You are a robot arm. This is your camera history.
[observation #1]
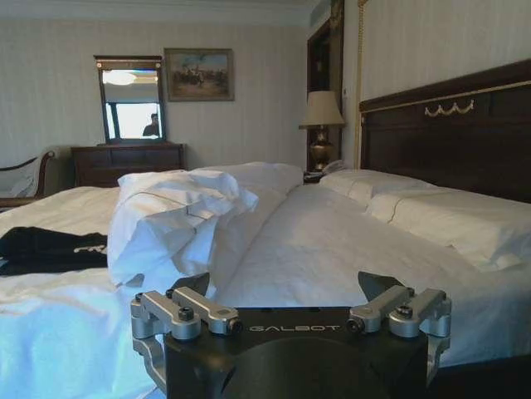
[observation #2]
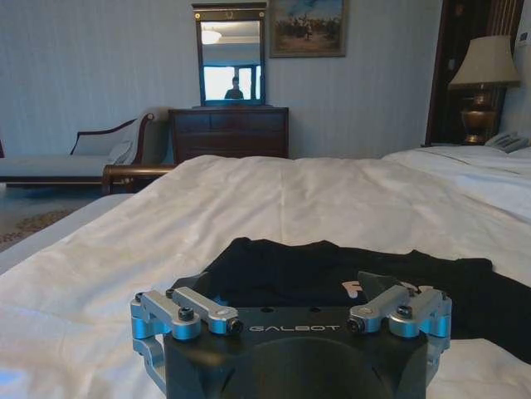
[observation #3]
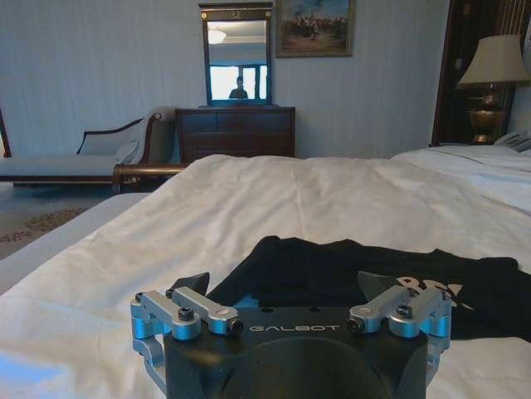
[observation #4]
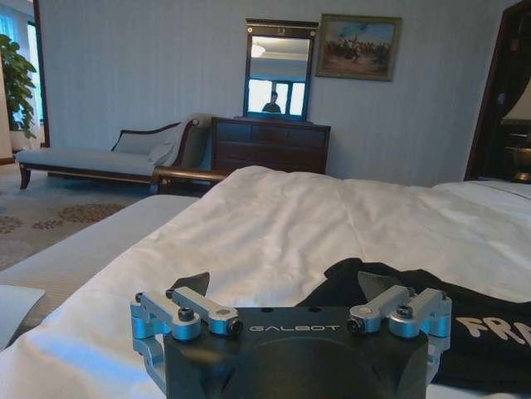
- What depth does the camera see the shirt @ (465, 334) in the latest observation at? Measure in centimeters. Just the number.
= 43
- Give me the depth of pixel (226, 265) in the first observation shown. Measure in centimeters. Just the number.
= 82
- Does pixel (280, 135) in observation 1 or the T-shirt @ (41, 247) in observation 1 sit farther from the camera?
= pixel (280, 135) in observation 1
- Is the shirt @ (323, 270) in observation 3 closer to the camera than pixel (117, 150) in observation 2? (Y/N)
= Y
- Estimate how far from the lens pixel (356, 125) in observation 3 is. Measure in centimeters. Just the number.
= 366
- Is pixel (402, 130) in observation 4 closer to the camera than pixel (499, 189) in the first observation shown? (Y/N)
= N
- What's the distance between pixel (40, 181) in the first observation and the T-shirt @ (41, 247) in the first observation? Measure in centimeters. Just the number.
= 289
